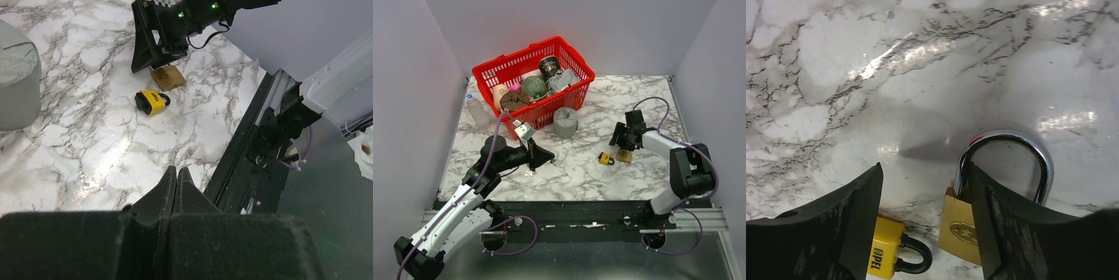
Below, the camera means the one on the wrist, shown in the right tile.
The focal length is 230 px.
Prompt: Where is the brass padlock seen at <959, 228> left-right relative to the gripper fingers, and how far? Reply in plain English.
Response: Maybe 2.3 centimeters right.

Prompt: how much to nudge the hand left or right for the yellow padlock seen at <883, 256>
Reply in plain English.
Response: Close to 3.2 centimeters left.

